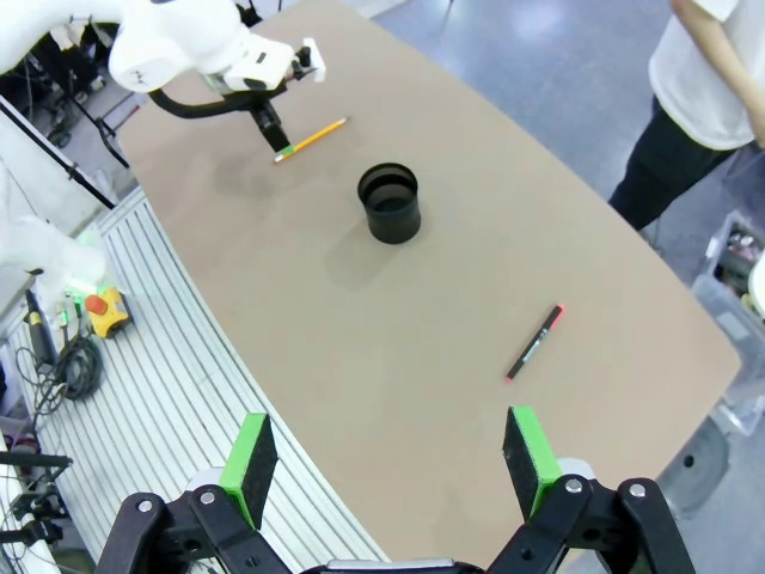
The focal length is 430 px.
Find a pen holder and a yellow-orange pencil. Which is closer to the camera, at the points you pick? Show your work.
Pen holder: pixel (386, 184), depth ≈ 61.8 cm
Yellow-orange pencil: pixel (319, 134), depth ≈ 73.2 cm
Compare the depths: 61.8 < 73.2
Answer: pen holder
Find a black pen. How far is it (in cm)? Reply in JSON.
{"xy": [558, 310], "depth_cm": 58.3}
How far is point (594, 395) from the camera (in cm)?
55.0
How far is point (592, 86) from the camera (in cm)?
182.2
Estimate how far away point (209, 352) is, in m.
0.786
